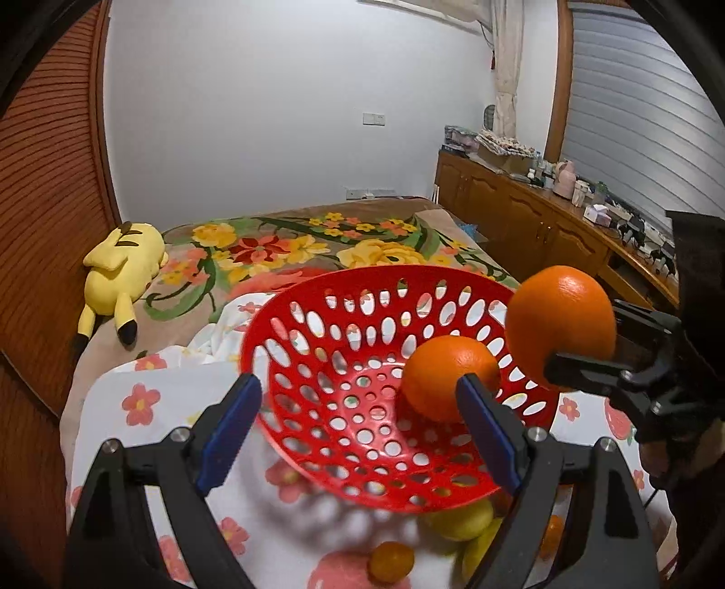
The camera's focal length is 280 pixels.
Is the spot at (491, 330) more than 0.1 meters from where the picture was taken? True or false?
Answer: True
What is the true 3D distance from the spot at (290, 200) to the spot at (491, 330)? No need to be exact.
Answer: 1.96 meters
Depth check: is the spot at (422, 370) in front of the spot at (261, 244) from the camera's point of view? True or false?
Answer: True
Estimate the depth separation of the spot at (290, 200) relative to the spot at (371, 465). No need to be exact.
Answer: 1.74 meters
please estimate depth for the spot at (148, 392)
No need to be exact.
Answer: 0.23 meters
Estimate how far the spot at (422, 370) lies from the spot at (371, 465) in the physical scene. No need to be exact.
Answer: 0.09 meters
how far apart the spot at (148, 392) and the spot at (540, 130)
No need to be exact.
Answer: 2.33 meters
I'd like the distance from the camera to the spot at (540, 130). No need to be exact.
Answer: 1.39 meters
